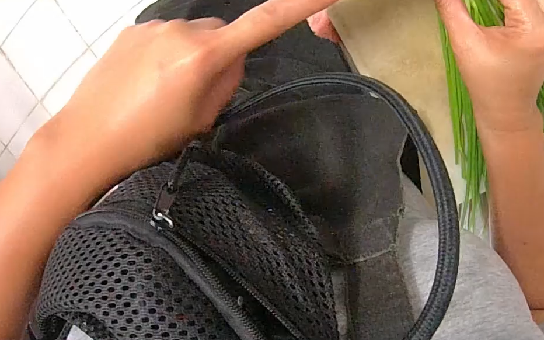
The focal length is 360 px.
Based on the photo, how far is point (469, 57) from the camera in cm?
20.3

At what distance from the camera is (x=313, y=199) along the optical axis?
0.718 ft

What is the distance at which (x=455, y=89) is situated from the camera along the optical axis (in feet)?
0.826

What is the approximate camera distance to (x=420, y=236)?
0.546ft

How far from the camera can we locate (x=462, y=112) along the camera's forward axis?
26.2 centimetres

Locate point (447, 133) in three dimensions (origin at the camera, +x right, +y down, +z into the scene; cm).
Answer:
(14.4, -3.6, 27.6)

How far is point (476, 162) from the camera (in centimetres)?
27.9

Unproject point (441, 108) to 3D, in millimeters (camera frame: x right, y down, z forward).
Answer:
(133, -55, 267)

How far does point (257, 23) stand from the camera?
0.168 m

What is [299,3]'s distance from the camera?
0.563 feet

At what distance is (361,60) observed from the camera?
248 millimetres
